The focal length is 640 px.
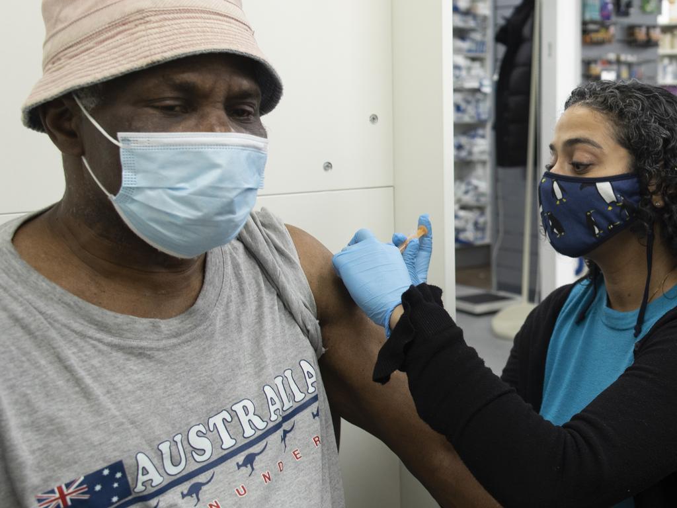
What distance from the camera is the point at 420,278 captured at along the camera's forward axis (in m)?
1.56

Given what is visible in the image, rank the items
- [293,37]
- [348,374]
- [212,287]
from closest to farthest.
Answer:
[212,287] < [348,374] < [293,37]

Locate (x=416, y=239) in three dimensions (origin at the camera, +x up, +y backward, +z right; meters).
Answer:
(0.03, -1.53, 0.19)

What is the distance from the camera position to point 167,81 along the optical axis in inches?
37.9

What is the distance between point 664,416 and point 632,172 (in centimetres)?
54

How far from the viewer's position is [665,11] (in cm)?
650

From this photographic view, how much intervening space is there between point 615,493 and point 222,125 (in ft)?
3.04

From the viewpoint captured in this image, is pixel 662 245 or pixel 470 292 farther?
pixel 470 292

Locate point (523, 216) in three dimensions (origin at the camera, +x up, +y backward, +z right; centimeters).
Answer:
(35, -599, 174)

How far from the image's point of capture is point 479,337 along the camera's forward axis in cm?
470

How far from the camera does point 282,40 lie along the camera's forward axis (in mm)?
1582

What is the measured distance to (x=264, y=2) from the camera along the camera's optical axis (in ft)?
5.05

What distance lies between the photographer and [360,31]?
5.66ft

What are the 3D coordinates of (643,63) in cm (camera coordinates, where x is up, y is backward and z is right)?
(167, -560, 267)

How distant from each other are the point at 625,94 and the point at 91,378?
4.22 ft

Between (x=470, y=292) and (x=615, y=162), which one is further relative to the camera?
(x=470, y=292)

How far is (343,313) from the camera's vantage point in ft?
4.53

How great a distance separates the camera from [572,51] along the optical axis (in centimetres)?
391

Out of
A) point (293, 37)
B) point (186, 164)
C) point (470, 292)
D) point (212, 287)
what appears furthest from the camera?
point (470, 292)

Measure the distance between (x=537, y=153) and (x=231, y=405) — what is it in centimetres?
394

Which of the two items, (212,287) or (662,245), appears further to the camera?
(662,245)

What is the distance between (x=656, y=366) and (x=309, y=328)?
653 millimetres

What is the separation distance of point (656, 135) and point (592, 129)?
5.2 inches
